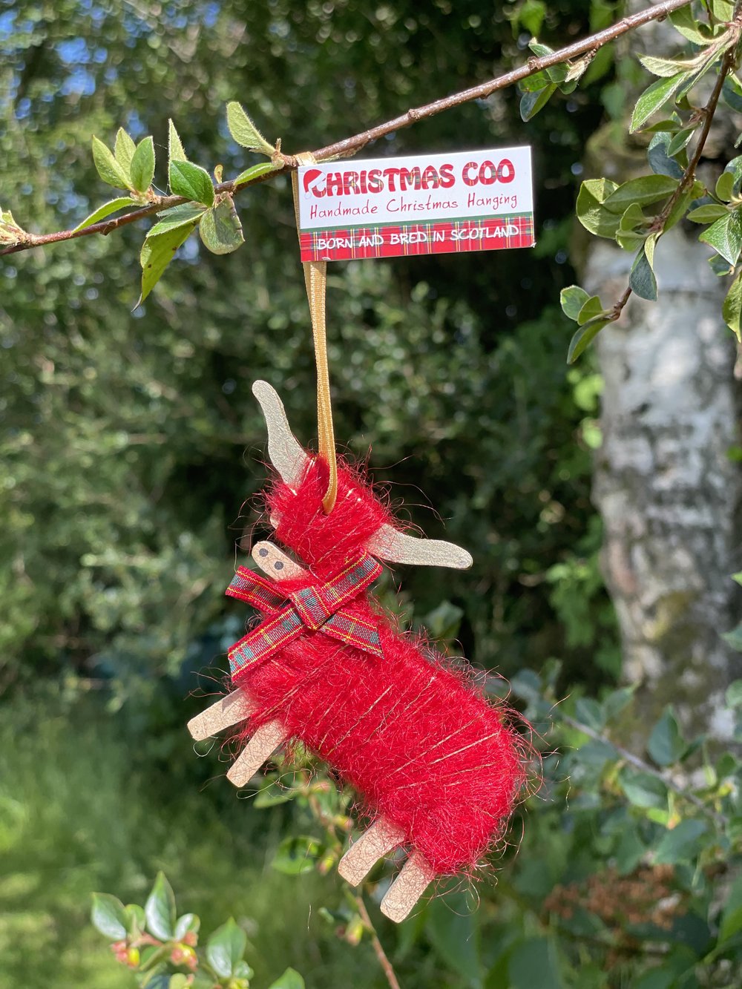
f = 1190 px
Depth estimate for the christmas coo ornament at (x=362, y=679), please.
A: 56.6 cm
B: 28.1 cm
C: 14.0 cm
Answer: B
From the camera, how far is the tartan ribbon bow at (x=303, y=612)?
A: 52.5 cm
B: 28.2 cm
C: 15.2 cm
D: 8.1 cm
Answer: B
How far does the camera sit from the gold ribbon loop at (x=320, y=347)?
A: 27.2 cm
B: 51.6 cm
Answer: A
